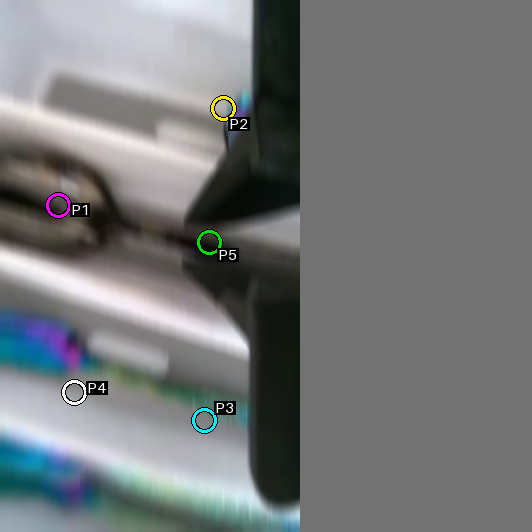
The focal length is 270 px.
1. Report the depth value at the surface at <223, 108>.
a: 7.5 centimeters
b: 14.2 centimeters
b
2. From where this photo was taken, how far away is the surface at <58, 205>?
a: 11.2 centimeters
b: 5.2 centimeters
a
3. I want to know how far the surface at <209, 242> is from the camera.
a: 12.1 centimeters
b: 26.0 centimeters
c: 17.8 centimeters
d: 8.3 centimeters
a
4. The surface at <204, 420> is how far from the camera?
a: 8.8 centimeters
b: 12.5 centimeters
b
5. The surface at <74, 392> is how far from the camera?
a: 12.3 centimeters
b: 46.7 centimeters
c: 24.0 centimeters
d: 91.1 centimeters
a
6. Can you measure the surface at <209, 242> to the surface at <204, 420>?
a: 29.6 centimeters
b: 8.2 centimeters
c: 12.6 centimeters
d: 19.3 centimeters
b
